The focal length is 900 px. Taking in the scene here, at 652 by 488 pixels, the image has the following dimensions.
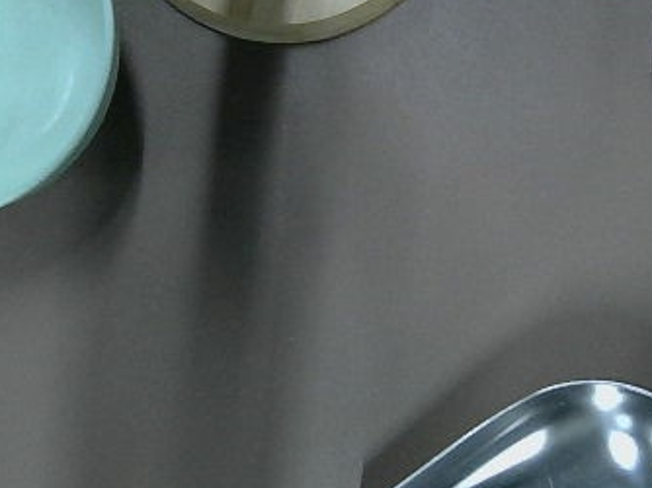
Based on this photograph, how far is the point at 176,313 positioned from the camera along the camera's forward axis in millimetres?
383

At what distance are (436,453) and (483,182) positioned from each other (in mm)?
115

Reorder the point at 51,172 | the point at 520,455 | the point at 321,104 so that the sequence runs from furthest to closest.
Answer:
the point at 321,104
the point at 520,455
the point at 51,172

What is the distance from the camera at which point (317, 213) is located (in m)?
0.379

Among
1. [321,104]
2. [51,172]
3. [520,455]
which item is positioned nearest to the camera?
[51,172]

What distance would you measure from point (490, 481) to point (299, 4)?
20.7cm

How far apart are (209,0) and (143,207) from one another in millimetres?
90

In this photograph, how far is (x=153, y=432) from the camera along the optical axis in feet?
1.256

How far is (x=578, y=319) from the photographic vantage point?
1.210 ft

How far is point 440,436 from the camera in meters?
0.374

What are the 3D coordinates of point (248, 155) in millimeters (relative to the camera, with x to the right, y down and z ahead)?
(-32, -37, 381)

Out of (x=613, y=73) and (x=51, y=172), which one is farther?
(x=613, y=73)

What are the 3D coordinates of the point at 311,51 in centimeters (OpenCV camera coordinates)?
(-0.6, -8.0, 38.0)

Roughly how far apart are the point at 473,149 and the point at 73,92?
0.165 meters

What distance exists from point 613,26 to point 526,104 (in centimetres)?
4.8

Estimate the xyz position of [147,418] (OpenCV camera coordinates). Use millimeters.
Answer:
(-75, 74, 383)

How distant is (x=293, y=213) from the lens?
1.244 feet

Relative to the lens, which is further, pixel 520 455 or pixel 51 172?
pixel 520 455

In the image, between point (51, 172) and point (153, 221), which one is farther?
point (153, 221)

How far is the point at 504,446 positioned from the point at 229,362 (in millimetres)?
119

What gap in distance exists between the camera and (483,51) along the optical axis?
0.374 m

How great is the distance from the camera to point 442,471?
1.154 ft

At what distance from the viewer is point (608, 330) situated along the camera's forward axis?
1.206 ft
